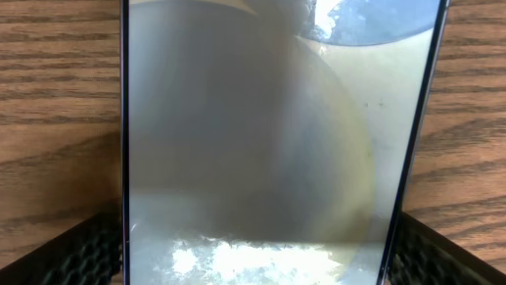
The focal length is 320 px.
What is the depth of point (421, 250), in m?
0.075
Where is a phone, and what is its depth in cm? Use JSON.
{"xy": [283, 32], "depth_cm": 7.3}
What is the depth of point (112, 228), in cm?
9.5
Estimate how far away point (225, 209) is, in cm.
8.5
